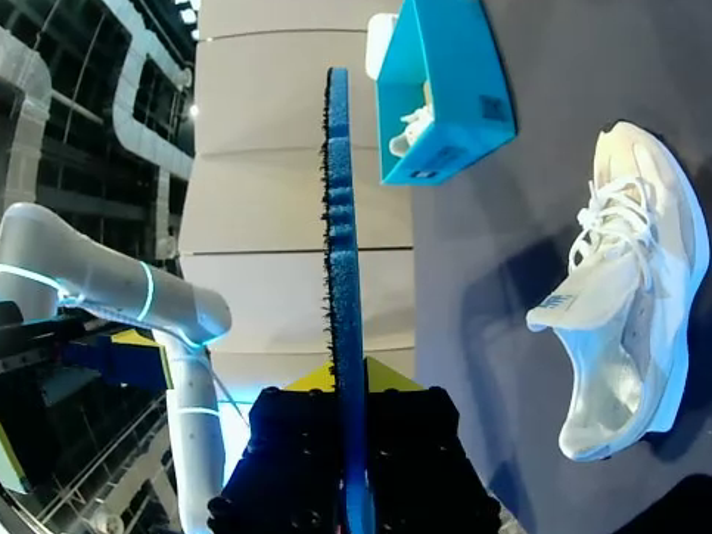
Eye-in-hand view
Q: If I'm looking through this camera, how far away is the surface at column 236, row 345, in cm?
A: Approx. 195.6 cm.
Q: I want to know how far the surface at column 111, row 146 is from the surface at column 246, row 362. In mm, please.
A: Approx. 4846 mm.
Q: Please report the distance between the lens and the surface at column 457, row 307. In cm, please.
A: Approx. 66.3 cm.
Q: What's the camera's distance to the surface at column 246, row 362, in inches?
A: Approx. 78.6 in.
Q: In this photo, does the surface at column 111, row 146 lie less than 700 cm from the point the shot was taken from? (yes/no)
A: Yes.
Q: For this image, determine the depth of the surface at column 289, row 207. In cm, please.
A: Approx. 173.1 cm.
